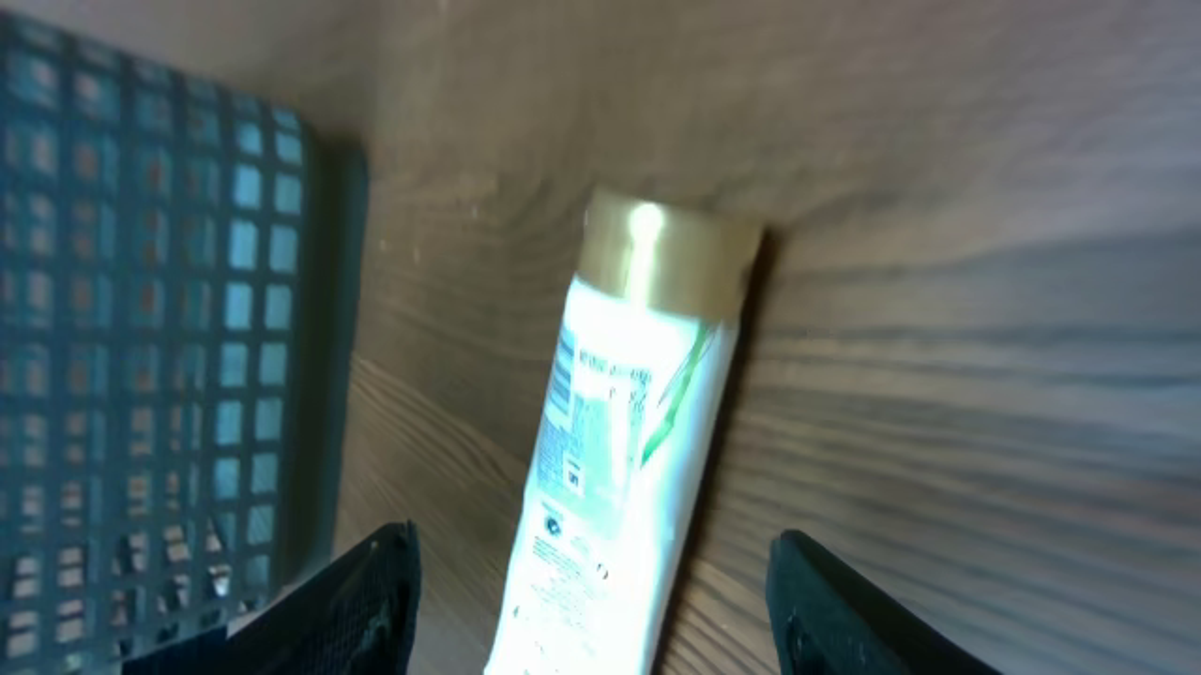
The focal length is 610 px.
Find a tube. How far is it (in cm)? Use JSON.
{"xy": [648, 334], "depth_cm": 16.2}
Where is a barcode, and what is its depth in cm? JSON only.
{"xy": [565, 355], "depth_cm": 18.3}
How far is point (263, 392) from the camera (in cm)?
39.5
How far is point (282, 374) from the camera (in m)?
0.401
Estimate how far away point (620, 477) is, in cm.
17.3
